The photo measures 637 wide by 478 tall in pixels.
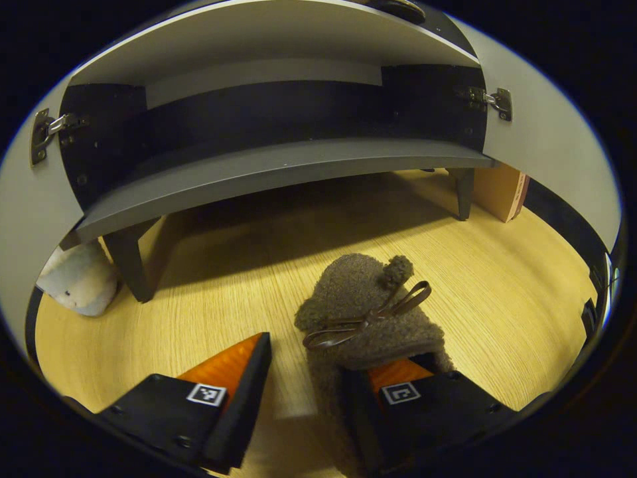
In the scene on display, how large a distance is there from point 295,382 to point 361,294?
0.091 metres

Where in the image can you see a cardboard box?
(500, 192)

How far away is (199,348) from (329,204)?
26.1 centimetres

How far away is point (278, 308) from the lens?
6.80 inches

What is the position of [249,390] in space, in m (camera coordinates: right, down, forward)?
(-0.030, 0.079, 0.070)

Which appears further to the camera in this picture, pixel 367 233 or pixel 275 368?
pixel 367 233

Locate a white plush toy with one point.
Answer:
[77,279]

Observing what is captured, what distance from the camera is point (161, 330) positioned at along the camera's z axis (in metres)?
0.141

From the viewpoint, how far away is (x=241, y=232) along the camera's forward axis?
25.7 cm

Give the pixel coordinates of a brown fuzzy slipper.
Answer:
[367,309]

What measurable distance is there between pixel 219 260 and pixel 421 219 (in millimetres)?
273

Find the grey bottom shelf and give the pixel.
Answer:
(277, 174)

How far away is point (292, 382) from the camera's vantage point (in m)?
0.123

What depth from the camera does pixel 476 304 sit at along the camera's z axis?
16.6 centimetres

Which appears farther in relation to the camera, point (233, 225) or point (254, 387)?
point (233, 225)

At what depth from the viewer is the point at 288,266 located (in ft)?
0.696

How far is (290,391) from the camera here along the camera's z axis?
0.385ft

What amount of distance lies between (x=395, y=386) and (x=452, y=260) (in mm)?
200

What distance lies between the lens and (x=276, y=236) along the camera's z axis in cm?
25.1

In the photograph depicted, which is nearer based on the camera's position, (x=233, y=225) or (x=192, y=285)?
(x=192, y=285)

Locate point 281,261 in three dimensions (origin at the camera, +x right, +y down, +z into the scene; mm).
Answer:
(-38, 26, 218)
